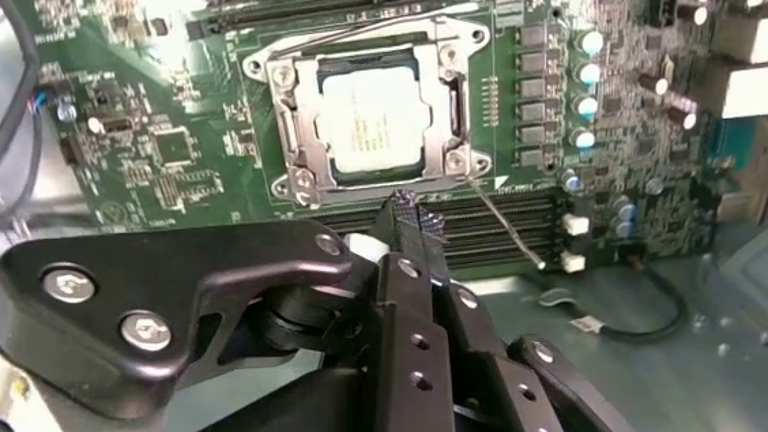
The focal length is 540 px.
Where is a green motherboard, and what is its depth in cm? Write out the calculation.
Pixel: (188, 53)
Endpoints: (49, 107), (693, 107)
Size in the image = 693 - 49 = 644 px
Physical size: about 28.2 cm
Depth = focal length * physical size / size in the image = 540 * 28.2 / 644 = 23.6 cm
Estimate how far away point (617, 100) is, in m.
0.233
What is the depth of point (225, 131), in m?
0.243
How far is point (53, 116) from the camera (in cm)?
23.9
